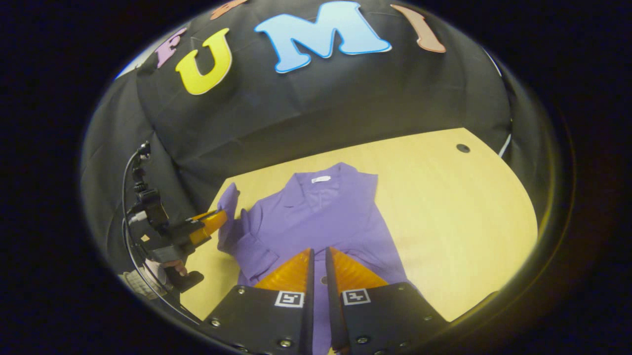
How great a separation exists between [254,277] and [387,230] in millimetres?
319

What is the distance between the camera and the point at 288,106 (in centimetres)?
46.6

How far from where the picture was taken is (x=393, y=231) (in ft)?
0.913

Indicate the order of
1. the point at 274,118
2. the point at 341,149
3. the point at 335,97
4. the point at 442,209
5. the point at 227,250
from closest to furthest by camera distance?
1. the point at 442,209
2. the point at 227,250
3. the point at 335,97
4. the point at 274,118
5. the point at 341,149

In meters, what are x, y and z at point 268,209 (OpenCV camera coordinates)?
(-0.144, 0.096, 0.452)

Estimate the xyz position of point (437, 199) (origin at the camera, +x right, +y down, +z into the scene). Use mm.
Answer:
(281, 48, 290)

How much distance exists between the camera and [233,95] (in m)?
0.432

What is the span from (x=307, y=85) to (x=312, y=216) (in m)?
0.436

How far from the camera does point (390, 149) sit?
1.631ft

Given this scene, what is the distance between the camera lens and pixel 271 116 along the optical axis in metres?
0.493

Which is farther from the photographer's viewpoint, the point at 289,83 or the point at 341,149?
the point at 341,149

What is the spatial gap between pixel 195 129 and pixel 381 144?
0.786 meters

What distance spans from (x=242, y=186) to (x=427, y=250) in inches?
26.03

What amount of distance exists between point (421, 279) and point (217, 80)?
2.726 feet

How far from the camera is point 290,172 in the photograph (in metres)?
0.576

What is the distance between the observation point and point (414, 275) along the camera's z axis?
18.6 centimetres

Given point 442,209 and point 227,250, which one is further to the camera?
point 227,250

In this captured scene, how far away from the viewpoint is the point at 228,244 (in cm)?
38.0

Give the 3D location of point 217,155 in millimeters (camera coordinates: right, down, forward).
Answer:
(-461, -140, 627)

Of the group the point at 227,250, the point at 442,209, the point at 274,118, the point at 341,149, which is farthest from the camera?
the point at 341,149

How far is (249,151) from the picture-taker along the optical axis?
2.013 ft

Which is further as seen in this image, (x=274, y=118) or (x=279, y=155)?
(x=279, y=155)

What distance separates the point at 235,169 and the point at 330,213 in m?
0.553
